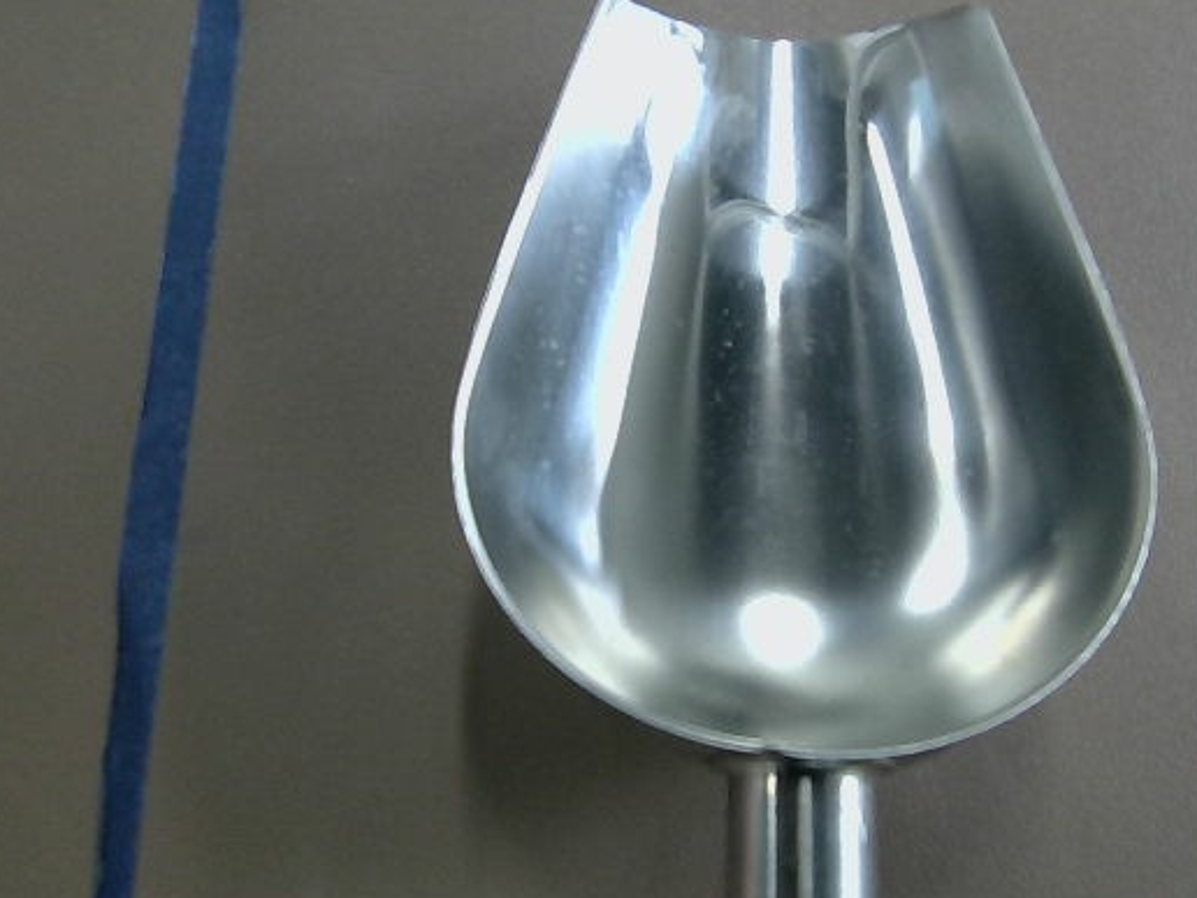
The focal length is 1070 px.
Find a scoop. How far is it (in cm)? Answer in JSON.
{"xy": [803, 465], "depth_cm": 17.4}
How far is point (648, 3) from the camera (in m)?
0.223
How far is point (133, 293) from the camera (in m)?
0.205
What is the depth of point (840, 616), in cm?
16.2
